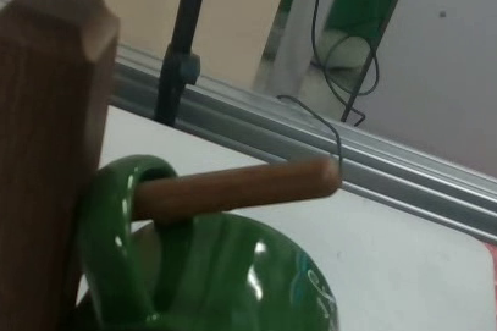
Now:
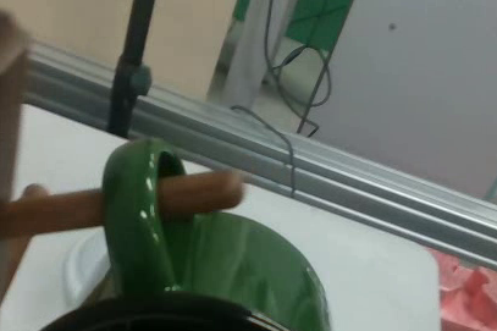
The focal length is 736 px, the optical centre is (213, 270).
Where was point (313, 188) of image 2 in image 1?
[361, 179]
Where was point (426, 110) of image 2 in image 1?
[477, 99]
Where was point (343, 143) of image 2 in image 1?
[390, 133]
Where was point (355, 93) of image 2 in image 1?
[404, 82]
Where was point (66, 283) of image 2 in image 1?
hidden
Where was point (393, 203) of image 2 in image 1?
[444, 194]
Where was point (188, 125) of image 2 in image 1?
[234, 114]
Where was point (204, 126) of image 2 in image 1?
[251, 115]
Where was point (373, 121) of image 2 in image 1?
[421, 110]
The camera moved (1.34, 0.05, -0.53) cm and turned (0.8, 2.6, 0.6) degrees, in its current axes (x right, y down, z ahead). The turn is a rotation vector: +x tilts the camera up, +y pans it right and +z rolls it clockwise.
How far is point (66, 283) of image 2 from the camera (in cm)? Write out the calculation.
Same point in image 1: hidden, so can't triangulate
Depth by eye ≈ 43.4 cm
